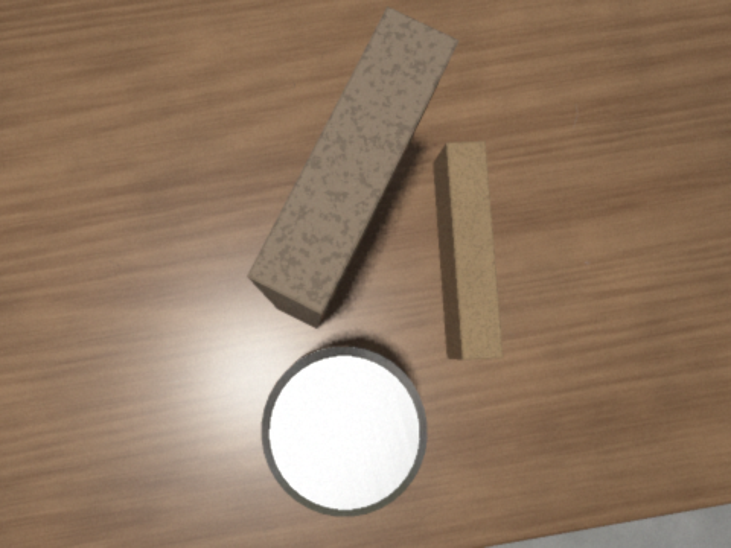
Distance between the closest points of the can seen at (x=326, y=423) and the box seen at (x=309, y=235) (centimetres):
1
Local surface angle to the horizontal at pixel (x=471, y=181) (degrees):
0
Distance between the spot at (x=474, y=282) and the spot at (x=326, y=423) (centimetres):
13
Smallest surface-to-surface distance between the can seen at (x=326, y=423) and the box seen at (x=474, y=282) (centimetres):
4
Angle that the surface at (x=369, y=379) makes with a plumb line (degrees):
90
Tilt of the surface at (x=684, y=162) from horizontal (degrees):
0
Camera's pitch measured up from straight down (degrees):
8
